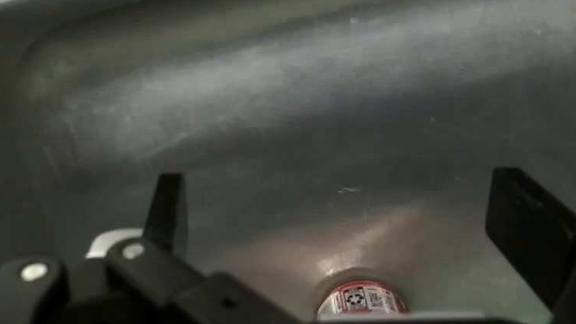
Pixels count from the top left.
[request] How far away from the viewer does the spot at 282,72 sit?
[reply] 30.2cm.
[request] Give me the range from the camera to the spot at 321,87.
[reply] 30.5cm.
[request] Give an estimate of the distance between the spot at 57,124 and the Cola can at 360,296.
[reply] 19.5cm.
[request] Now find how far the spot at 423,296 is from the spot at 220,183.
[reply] 13.7cm.
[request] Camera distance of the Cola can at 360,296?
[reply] 33.1cm.
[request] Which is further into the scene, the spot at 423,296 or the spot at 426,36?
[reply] The spot at 423,296.
